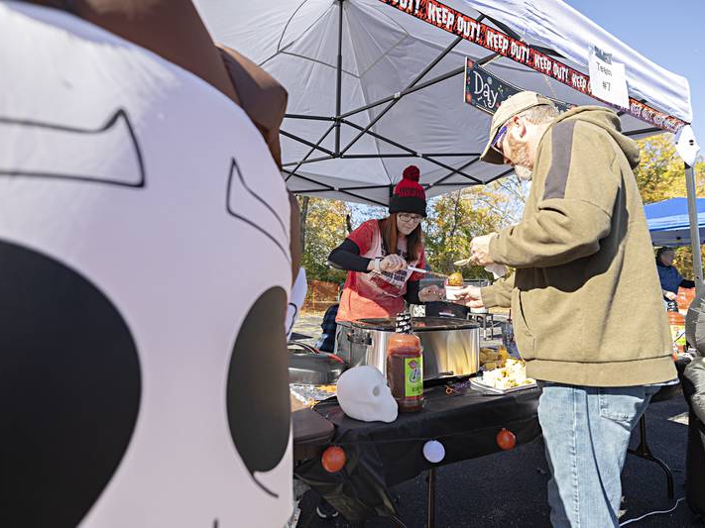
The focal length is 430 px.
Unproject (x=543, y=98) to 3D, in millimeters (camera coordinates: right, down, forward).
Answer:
(650, -561, 1423)

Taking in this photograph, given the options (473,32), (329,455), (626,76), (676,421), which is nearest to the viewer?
(329,455)

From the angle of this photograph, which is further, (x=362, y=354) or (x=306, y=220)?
(x=306, y=220)

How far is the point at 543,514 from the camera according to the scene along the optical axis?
227 centimetres

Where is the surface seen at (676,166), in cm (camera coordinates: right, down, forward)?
(835, -250, 1068)

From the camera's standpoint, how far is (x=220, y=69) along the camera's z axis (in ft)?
1.71

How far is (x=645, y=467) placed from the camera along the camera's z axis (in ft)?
9.34

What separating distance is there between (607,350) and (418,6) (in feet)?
5.82

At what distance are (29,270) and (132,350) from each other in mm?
98

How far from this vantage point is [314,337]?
315 inches

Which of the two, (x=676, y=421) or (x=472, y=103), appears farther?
(x=676, y=421)

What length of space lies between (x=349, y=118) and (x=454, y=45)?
1.86 meters

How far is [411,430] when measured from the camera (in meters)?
1.31

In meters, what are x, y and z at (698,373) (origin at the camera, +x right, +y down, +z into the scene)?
(1.70, 0.54, 2.03)

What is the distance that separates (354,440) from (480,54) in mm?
3232

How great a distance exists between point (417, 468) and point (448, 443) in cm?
13

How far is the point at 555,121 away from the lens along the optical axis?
1.29 metres

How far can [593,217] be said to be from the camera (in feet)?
3.60

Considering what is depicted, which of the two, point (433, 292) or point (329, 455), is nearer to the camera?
point (329, 455)

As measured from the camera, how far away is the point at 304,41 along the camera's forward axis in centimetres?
345

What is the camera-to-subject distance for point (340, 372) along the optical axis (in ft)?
5.40

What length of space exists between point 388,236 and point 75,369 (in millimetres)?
2159

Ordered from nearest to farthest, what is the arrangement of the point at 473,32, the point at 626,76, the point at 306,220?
1. the point at 473,32
2. the point at 626,76
3. the point at 306,220
